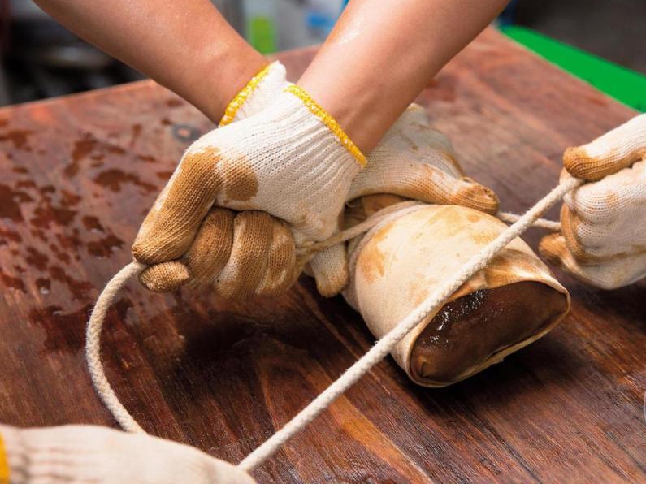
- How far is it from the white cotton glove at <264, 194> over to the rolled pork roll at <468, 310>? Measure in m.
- 0.133 meters
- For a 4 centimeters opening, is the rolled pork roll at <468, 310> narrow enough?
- no
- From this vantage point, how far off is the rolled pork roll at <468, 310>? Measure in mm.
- 639 millimeters
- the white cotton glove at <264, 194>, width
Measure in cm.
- 9.4 centimeters
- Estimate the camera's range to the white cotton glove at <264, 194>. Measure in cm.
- 65.3 centimeters
